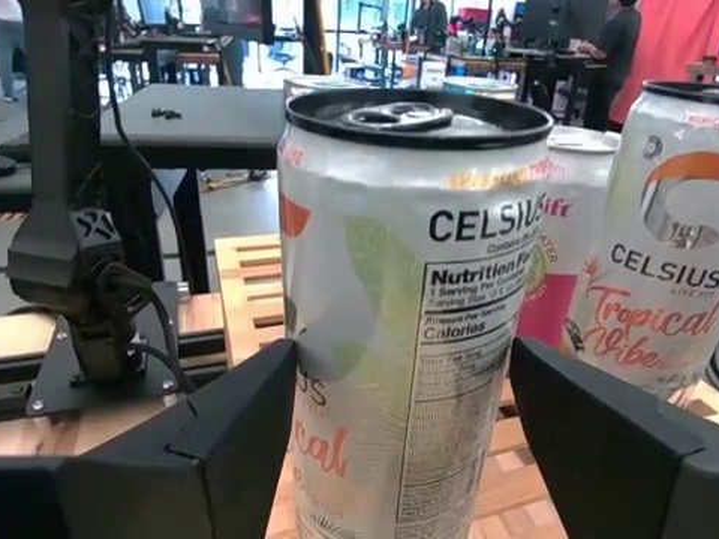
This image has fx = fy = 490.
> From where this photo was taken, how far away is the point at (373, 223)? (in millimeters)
Around 85 mm.
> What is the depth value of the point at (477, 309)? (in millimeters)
The point at (477, 309) sits about 94 mm away.
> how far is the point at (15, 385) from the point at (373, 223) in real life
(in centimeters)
Approximately 49.0 cm.
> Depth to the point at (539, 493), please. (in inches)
I'd estimate 7.9 in.
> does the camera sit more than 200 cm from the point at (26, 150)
No.
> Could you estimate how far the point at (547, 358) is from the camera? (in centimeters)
Approximately 9.1 cm.
